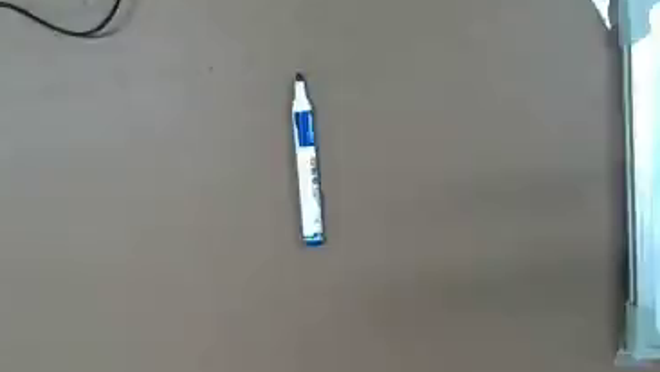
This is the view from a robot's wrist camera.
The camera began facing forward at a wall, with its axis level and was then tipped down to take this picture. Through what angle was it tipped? Roughly 86°.
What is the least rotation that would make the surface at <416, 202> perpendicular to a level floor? Roughly 90°.
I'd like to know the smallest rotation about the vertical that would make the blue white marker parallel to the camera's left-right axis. Roughly 85°.
